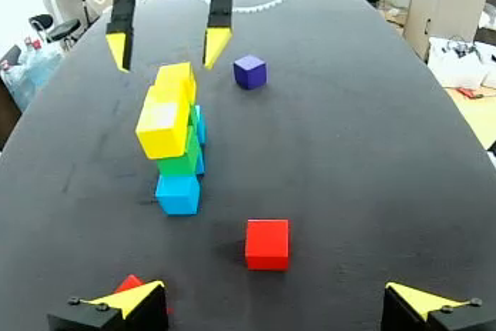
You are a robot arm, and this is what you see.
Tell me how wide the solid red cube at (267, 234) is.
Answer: 3.0 centimetres
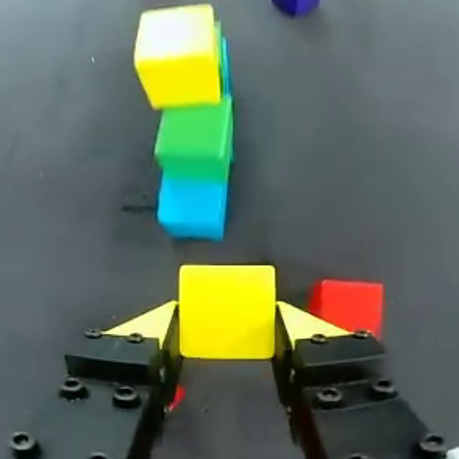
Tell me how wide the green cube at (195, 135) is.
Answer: 3.2 centimetres
